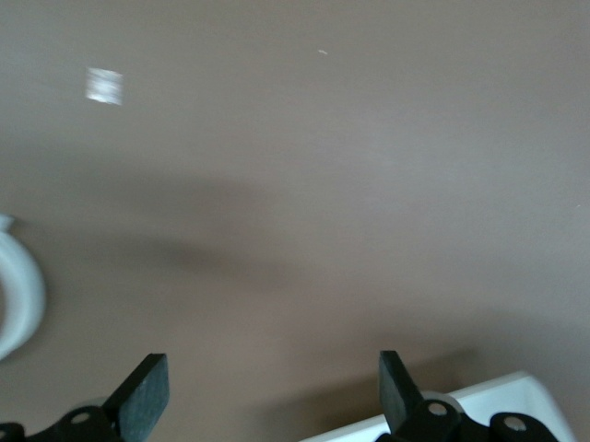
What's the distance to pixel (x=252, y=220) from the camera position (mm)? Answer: 372 mm
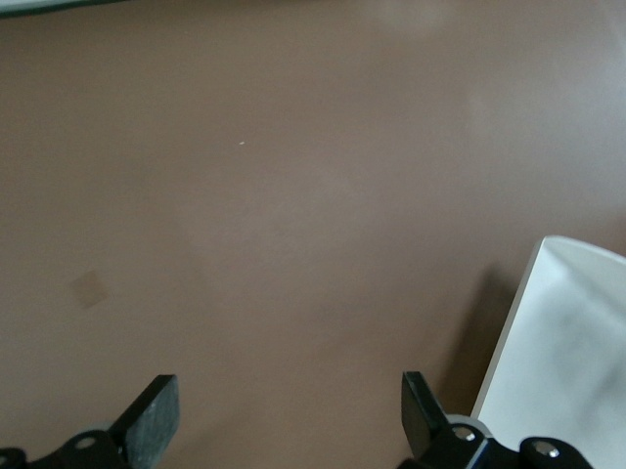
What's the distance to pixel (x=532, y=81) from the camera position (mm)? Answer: 605 mm
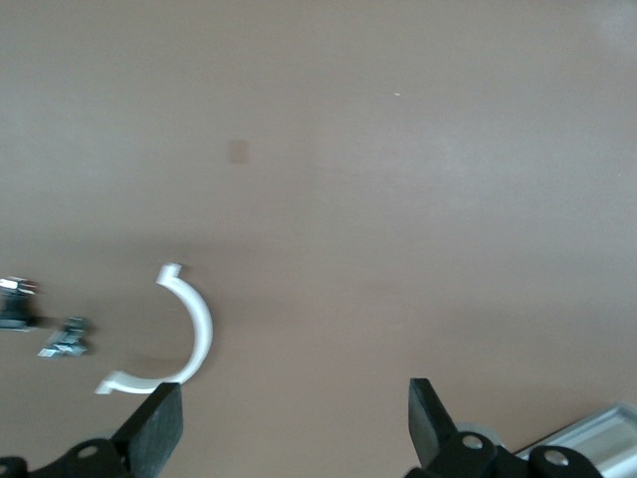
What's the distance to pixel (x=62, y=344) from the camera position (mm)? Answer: 491 mm
